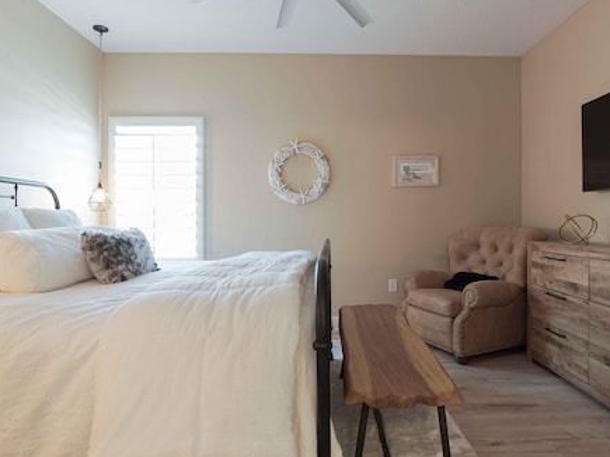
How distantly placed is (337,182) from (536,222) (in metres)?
1.97

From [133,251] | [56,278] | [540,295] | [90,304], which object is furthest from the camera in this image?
[540,295]

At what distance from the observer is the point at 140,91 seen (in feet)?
12.9

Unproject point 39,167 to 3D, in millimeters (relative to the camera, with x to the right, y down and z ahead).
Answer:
(-2070, -483, 3199)

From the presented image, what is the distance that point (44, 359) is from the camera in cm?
131

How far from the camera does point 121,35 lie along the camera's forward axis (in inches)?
142

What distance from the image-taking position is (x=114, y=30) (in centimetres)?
349

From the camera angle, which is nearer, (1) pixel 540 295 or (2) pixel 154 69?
(1) pixel 540 295

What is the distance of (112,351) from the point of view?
1.27 meters

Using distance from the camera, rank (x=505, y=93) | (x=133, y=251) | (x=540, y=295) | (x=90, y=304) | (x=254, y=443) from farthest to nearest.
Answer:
(x=505, y=93) > (x=540, y=295) > (x=133, y=251) > (x=90, y=304) > (x=254, y=443)

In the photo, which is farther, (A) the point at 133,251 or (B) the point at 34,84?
(B) the point at 34,84

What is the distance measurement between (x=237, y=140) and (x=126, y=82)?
1.24 m

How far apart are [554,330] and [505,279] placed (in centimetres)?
69

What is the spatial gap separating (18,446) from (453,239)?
3384 millimetres

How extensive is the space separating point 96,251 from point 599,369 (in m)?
2.89

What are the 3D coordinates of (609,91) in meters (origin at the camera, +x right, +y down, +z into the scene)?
(2.21, -0.99, 2.64)

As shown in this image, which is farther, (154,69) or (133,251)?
(154,69)

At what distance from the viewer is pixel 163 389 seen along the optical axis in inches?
48.4

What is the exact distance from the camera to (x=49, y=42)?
3.26 metres

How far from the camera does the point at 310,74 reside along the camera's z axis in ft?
12.7

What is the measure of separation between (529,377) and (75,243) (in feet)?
9.74

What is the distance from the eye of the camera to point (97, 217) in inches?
156

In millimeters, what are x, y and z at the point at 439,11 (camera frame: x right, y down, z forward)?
(1080, -1732, 2993)
